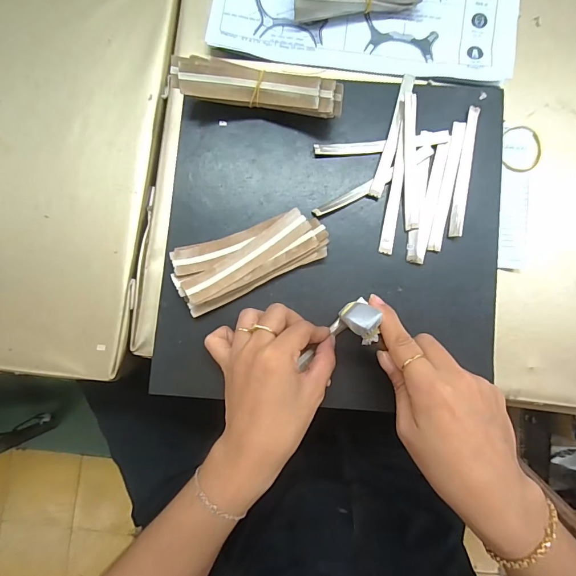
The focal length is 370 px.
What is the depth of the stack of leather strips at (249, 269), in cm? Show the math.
Edges: (177, 292), (323, 225)
Physical size ≈ 14.1 cm
Apparent size = √((323 - 177)² + (292 - 225)²) = 161 px
Distance from the camera = focal length · physical size / apparent size = 370 · 14.1 / 161 = 32.4 cm
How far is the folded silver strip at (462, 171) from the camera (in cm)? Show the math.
Edges: (473, 106), (454, 237)
Physical size ≈ 12.1 cm
Apparent size = √((473 - 454)² + (237 - 106)²) = 132 px
Distance from the camera = focal length · physical size / apparent size = 370 · 12.1 / 132 = 33.9 cm
